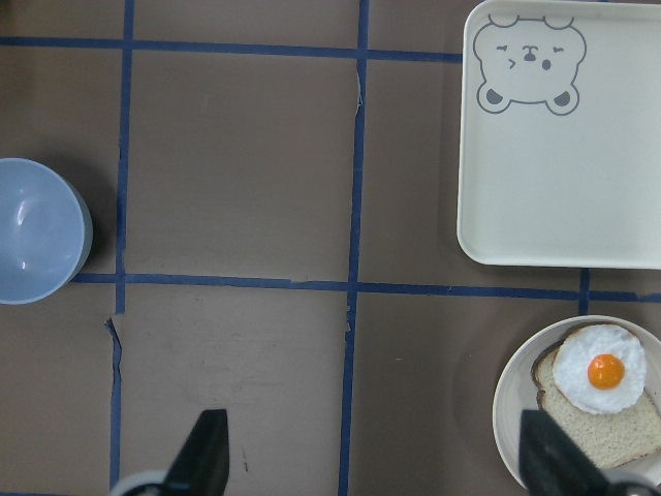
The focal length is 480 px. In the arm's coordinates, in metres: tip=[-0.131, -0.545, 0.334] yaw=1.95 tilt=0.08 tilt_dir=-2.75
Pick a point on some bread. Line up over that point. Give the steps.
Bread: pixel (614, 439)
Spot straight below the gripper: (346, 297)
Error right in the picture ~ 0.268 m
Error up in the picture ~ -0.143 m
Picture right, in the arm's axes = (cos(yaw), sin(yaw)) = (cos(1.95), sin(1.95)) = (-0.370, 0.929)
Picture up, in the arm's axes = (-sin(yaw), cos(yaw)) = (-0.929, -0.370)
Move = error right * picture right + error up * picture up = 0.268 * (-0.370, 0.929) + (-0.143) * (-0.929, -0.370) = (0.034, 0.302) m
New position = tip + move = (-0.131, -0.545) + (0.034, 0.302) = (-0.097, -0.243) m
Distance to move = sqrt(0.034**2 + 0.302**2) = 0.304 m
Lined up already (within 0.02 m)? 0.304 >= 0.02, so no
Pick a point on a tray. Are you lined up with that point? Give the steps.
Tray: pixel (561, 152)
Spot straight below the gripper: (346, 297)
Error right in the picture ~ 0.224 m
Error up in the picture ~ 0.149 m
Picture right, in the arm's axes = (cos(yaw), sin(yaw)) = (cos(1.95), sin(1.95)) = (-0.370, 0.929)
Picture up, in the arm's axes = (-sin(yaw), cos(yaw)) = (-0.929, -0.370)
Move = error right * picture right + error up * picture up = 0.224 * (-0.370, 0.929) + 0.149 * (-0.929, -0.370) = (-0.221, 0.153) m
New position = tip + move = (-0.131, -0.545) + (-0.221, 0.153) = (-0.352, -0.392) m
Distance to move = sqrt((-0.221)**2 + 0.153**2) = 0.269 m
Lined up (within 0.02 m)? 0.269 >= 0.02, so no
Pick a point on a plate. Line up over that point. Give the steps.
Plate: pixel (514, 395)
Spot straight below the gripper: (346, 297)
Error right in the picture ~ 0.173 m
Error up in the picture ~ -0.102 m
Picture right, in the arm's axes = (cos(yaw), sin(yaw)) = (cos(1.95), sin(1.95)) = (-0.370, 0.929)
Picture up, in the arm's axes = (-sin(yaw), cos(yaw)) = (-0.929, -0.370)
Move = error right * picture right + error up * picture up = 0.173 * (-0.370, 0.929) + (-0.102) * (-0.929, -0.370) = (0.031, 0.198) m
New position = tip + move = (-0.131, -0.545) + (0.031, 0.198) = (-0.100, -0.347) m
Distance to move = sqrt(0.031**2 + 0.198**2) = 0.200 m
Lined up already (within 0.02 m)? 0.200 >= 0.02, so no
